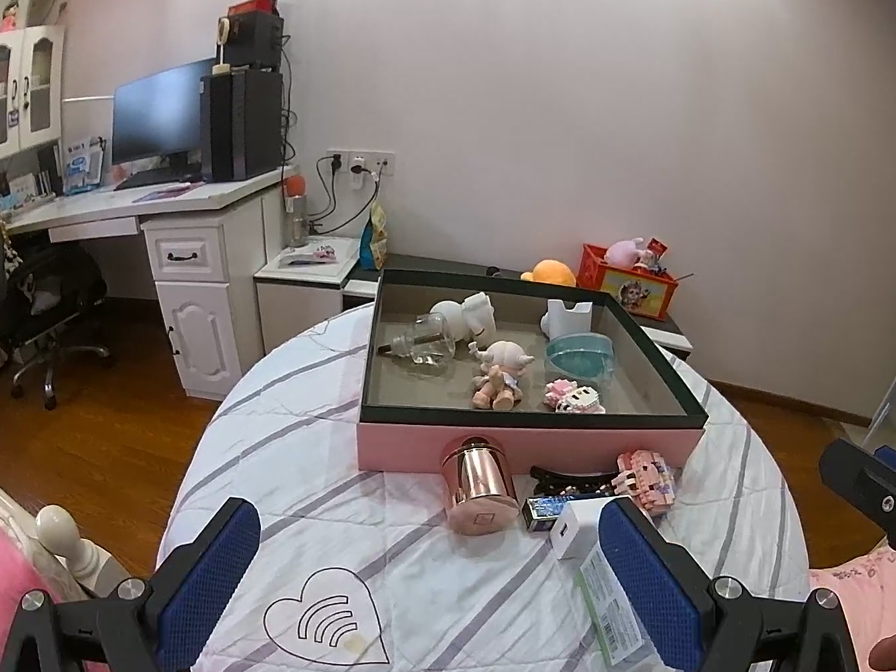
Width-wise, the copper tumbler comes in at 4.0 centimetres.
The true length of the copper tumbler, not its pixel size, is 6.3 centimetres.
